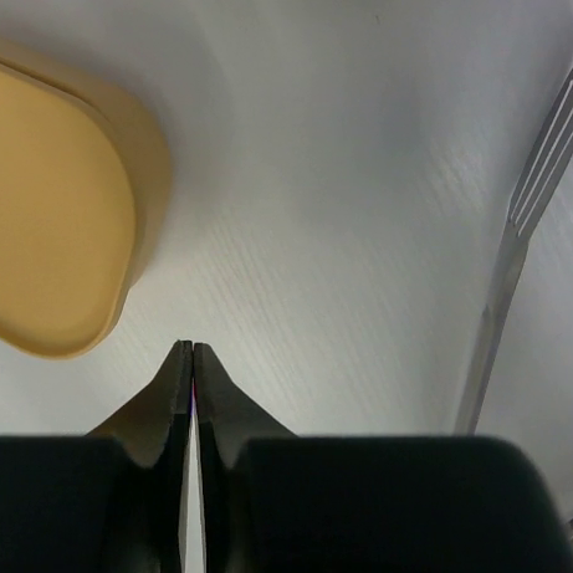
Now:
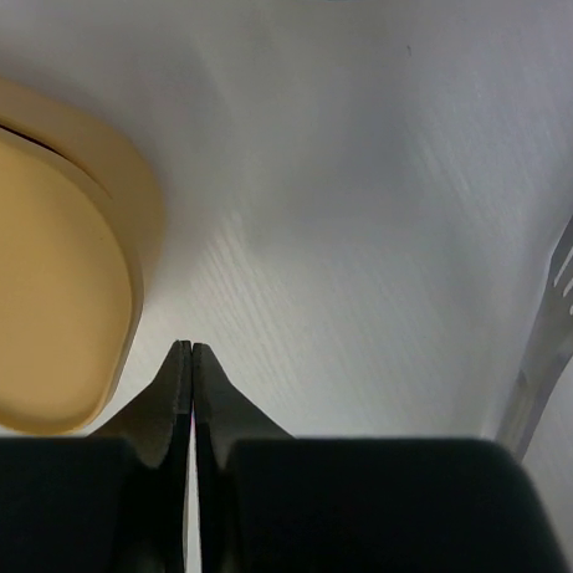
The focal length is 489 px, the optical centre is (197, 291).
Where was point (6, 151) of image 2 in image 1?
[37, 97]
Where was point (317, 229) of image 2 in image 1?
[303, 180]
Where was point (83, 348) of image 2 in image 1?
[95, 272]
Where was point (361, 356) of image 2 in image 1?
[345, 301]
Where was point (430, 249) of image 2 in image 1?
[403, 196]
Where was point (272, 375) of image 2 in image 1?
[267, 323]
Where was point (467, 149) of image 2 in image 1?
[431, 103]
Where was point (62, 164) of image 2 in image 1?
[82, 106]
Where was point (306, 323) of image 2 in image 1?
[296, 271]
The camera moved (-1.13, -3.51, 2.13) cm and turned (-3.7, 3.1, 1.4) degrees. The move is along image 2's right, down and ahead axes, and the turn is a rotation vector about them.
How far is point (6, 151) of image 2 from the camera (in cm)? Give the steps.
Match in image 1: (37, 97)
Lens distortion: small
With the camera's turn undone = (37, 97) rotated by (3.7, -3.1, -1.4) degrees = (-3, 60)
Disparity in y = 60 - 151 = -91 px
Pixels from centre = 60 - 291 = -231 px
Depth = (focal length · move down - pixels from centre · move ahead) / disparity = (489 · (-3.51) - (-231) · 2.13) / (-91) = (-1716.39 - (-492.03)) / (-91) = -1224.36 / (-91) = 13.5 cm
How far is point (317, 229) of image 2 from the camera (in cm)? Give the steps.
Match in image 1: (303, 180)
Lens distortion: small
With the camera's turn undone = (303, 180) rotated by (3.7, -3.1, -1.4) degrees = (274, 145)
Disparity in y = 145 - 229 = -84 px
Pixels from centre = 145 - 291 = -146 px
Depth = (focal length · move down - pixels from centre · move ahead) / disparity = (489 · (-3.51) - (-146) · 2.13) / (-84) = (-1716.39 - (-310.98)) / (-84) = -1405.41 / (-84) = 16.7 cm
